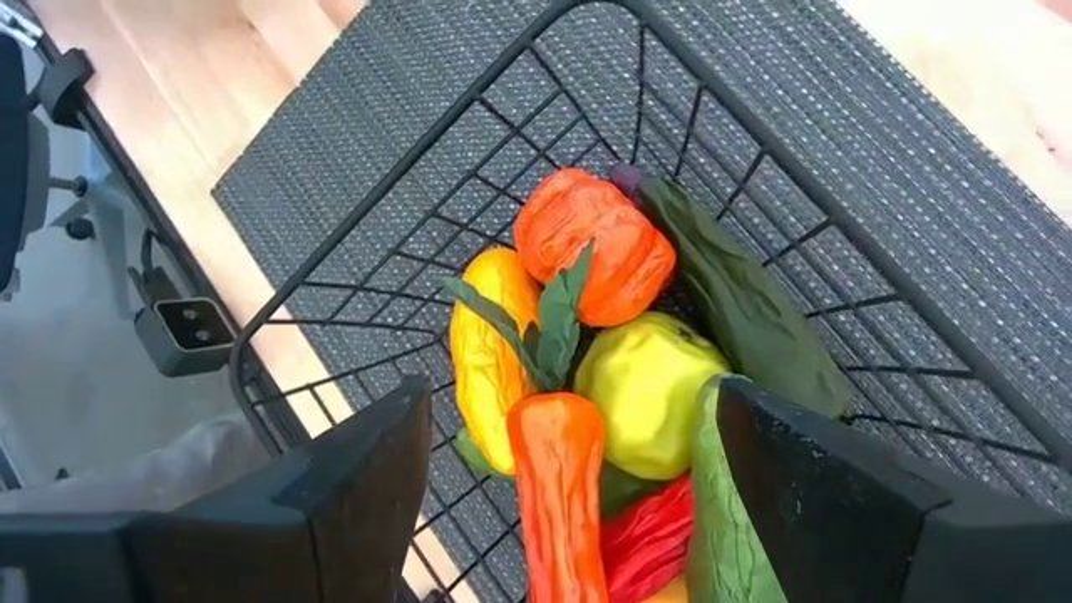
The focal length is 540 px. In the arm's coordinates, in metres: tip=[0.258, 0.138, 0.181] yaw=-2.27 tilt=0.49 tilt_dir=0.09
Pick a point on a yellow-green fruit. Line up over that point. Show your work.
Yellow-green fruit: at (649, 362)
Where the gripper would land: (665, 341)
Offset right in the image ≈ -0.006 m
Offset up in the image ≈ -0.008 m
Image right, in the arm's axes = (cos(yaw), sin(yaw)) = (cos(-2.27), sin(-2.27)) = (-0.644, -0.765)
Image up, in the arm's axes = (-sin(yaw), cos(yaw)) = (0.765, -0.644)
Move = offset right × image right + offset up × image up = -0.006 × (-0.644, -0.765) + (-0.008) × (0.765, -0.644) = (-0.002, 0.010) m
Target = tip + move = (0.258, 0.138) + (-0.002, 0.010) = (0.256, 0.148) m
Distance to move = √((-0.002)² + 0.010²) = 0.010 m
Lined up already (within 0.02 m)? 0.010 < 0.02, so yes
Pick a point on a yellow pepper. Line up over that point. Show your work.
Yellow pepper: at (493, 384)
Where the gripper would land: (665, 341)
Offset right in the image ≈ -0.076 m
Offset up in the image ≈ -0.021 m
Image right, in the arm's axes = (cos(yaw), sin(yaw)) = (cos(-2.27), sin(-2.27)) = (-0.644, -0.765)
Image up, in the arm's axes = (-sin(yaw), cos(yaw)) = (0.765, -0.644)
Move = offset right × image right + offset up × image up = -0.076 × (-0.644, -0.765) + (-0.021) × (0.765, -0.644) = (0.033, 0.072) m
Target = tip + move = (0.258, 0.138) + (0.033, 0.072) = (0.291, 0.210) m
Distance to move = √(0.033² + 0.072²) = 0.079 m
Lined up already (within 0.02 m)? 0.079 ≥ 0.02, so no
